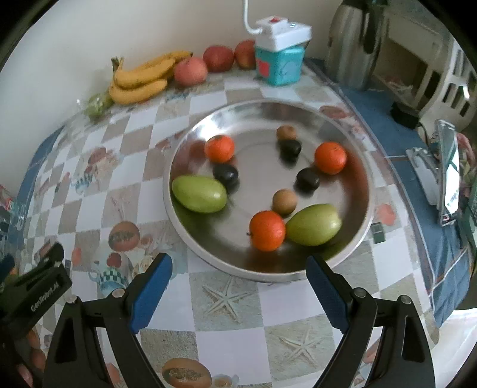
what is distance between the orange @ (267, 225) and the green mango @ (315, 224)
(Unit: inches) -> 1.7 in
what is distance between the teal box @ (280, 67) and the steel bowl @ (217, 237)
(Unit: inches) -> 12.3 in
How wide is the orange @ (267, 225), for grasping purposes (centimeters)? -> 3.1 cm
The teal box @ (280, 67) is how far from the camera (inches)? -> 10.3 in
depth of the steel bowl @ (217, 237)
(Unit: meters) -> 0.182 m
